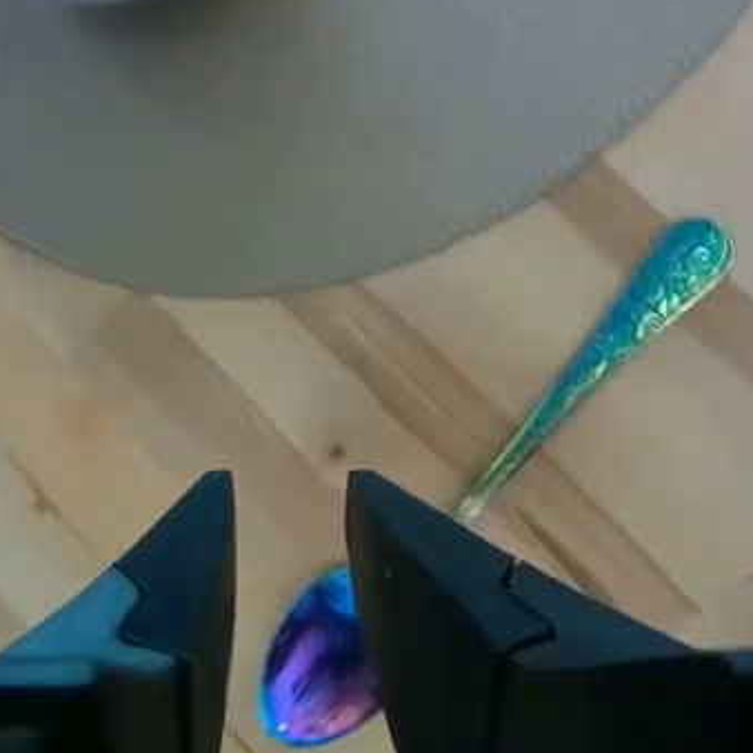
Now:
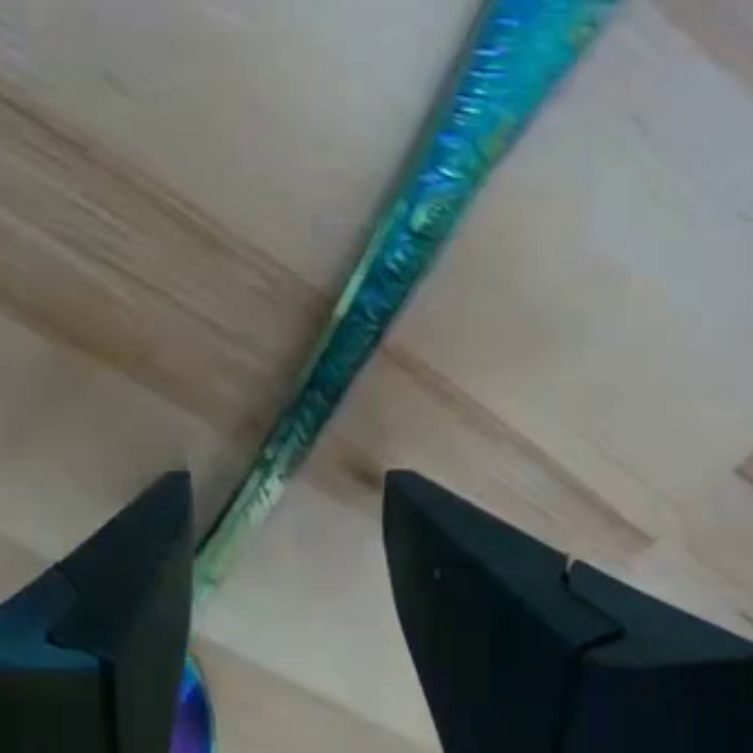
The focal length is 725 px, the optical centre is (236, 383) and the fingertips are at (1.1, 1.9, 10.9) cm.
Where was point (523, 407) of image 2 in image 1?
[617, 506]
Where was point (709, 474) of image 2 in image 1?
[733, 576]
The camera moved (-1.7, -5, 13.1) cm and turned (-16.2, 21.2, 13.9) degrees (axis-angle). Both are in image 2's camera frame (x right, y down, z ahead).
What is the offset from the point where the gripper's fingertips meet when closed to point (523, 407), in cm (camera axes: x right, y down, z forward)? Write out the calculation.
In image 1: (617, 506)
Lens distortion: small
Without the rotation = (617, 506) rotated by (16.2, -21.2, -13.9) degrees = (313, 242)
Shift in x = 313 - 523 = -210 px
Pixels from centre = 313 - 236 = 77 px
Depth = (focal length * move right - pixels from centre * move ahead) / shift = (725 * (-1.7) - 77 * 13.1) / (-210) = (-1232.5 - 1008.7) / (-210) = -2241.2 / (-210) = 10.7 cm
Right of the camera = (x - centre x) * depth / focal length = (523 - 236) * 10.7 / 725 = 4.2 cm
Down from the camera = (y - centre y) * depth / focal length = (407 - 383) * 10.7 / 725 = 0.4 cm
From the fingertips = (right, down, depth) - fingertips = (4.2, 0.4, 10.7) - (1.1, 1.9, 10.9) = (3.1, -1.5, -0.2) cm
Between the fingers? maybe
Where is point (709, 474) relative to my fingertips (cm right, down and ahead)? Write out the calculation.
In image 1: (733, 576)
Lens distortion: small
Without the rotation = (733, 576) rotated by (16.2, -21.2, -13.9) degrees = (406, 279)
Shift in x = 406 - 709 = -303 px
Pixels from centre = 406 - 236 = 170 px
Depth = (focal length * move right - pixels from centre * move ahead) / shift = (725 * (-1.7) - 170 * 13.1) / (-303) = (-1232.5 - 2227) / (-303) = -3459.5 / (-303) = 11.4 cm
Right of the camera = (x - centre x) * depth / focal length = (709 - 236) * 11.4 / 725 = 7.4 cm
Down from the camera = (y - centre y) * depth / focal length = (474 - 383) * 11.4 / 725 = 1.4 cm
From the fingertips = (right, down, depth) - fingertips = (7.4, 1.4, 11.4) - (1.1, 1.9, 10.9) = (6.3, -0.5, 0.5) cm
Between the fingers? no
